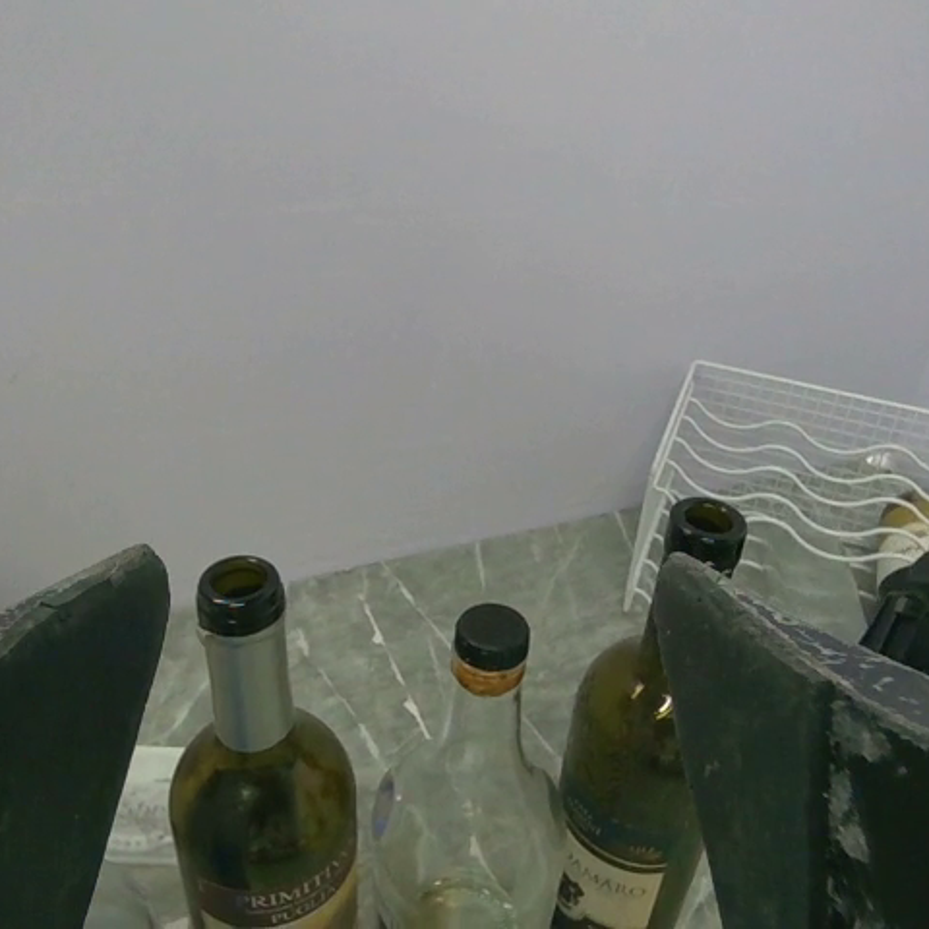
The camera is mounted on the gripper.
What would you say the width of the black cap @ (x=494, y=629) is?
I'd put it at 0.028 m.
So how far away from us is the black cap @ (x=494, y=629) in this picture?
Roughly 0.315 m from the viewpoint.
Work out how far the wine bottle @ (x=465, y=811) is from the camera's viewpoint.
It's about 0.351 m away.
